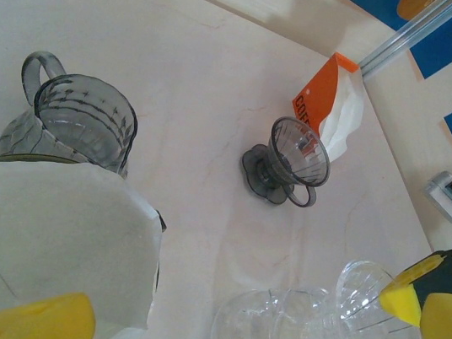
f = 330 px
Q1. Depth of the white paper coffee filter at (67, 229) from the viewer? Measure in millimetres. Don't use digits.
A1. One hundred seventy-two millimetres.

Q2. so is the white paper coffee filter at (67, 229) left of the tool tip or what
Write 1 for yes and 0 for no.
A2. 1

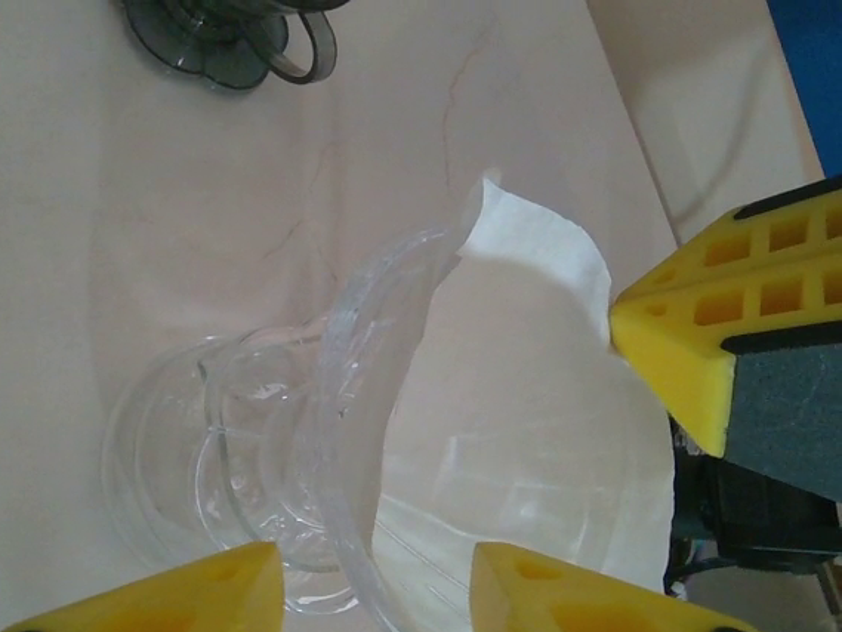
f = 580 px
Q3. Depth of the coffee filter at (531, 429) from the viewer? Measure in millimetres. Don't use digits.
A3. One hundred fifty-seven millimetres.

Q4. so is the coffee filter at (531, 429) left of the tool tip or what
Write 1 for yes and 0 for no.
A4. 0

